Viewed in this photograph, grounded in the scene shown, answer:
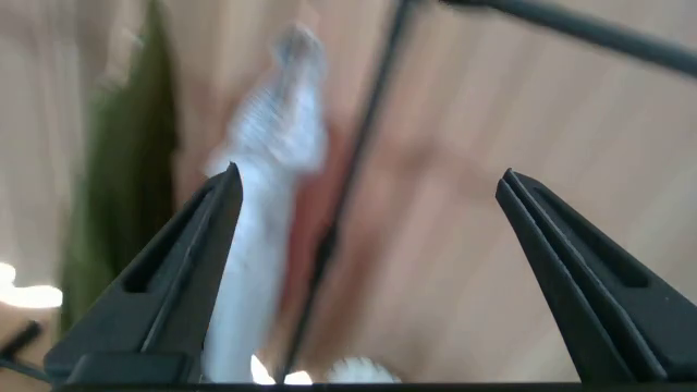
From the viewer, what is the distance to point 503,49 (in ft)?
1.96

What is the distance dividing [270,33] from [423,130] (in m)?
0.33

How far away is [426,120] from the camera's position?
0.68 metres

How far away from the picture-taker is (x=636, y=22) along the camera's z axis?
0.56 m

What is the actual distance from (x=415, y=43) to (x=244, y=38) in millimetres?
296

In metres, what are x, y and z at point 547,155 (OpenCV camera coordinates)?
(0.397, -0.084, 0.704)

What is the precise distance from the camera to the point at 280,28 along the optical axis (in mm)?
605

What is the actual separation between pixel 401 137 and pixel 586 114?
340mm

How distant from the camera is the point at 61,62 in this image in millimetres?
650

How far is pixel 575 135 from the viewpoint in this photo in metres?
0.68

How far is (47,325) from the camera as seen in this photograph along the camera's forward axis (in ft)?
3.19

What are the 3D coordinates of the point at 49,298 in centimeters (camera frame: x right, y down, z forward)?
(-86.2, 29.3, 102.0)

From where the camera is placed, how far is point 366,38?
0.60 meters

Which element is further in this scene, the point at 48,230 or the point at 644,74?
the point at 48,230

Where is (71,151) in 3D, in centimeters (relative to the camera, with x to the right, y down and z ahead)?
(-60.1, -10.0, 76.8)

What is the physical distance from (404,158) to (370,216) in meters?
0.17

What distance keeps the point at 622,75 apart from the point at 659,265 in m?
0.45

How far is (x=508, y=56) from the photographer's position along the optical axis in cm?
60.5

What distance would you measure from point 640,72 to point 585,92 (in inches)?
3.35

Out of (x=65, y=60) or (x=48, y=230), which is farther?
(x=48, y=230)
